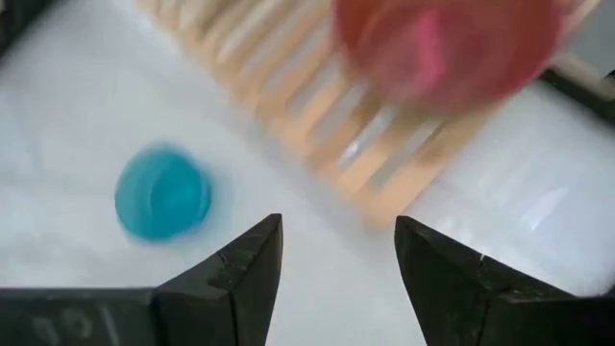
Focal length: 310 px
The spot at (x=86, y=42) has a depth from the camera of 53 centimeters.
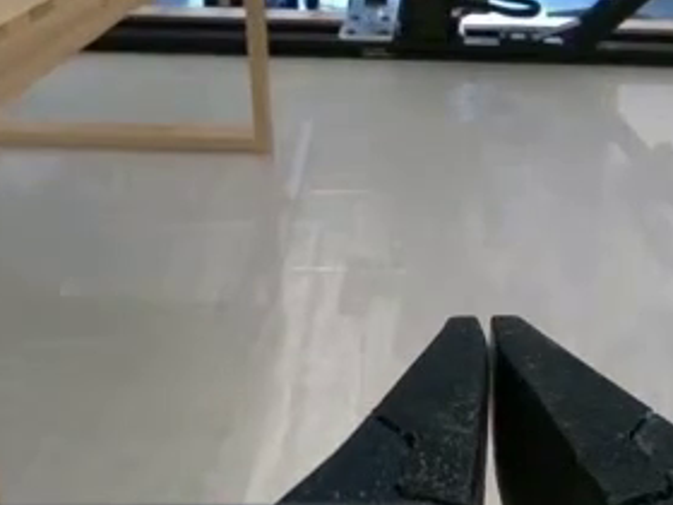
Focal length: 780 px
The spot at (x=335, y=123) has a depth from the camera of 61 centimeters.
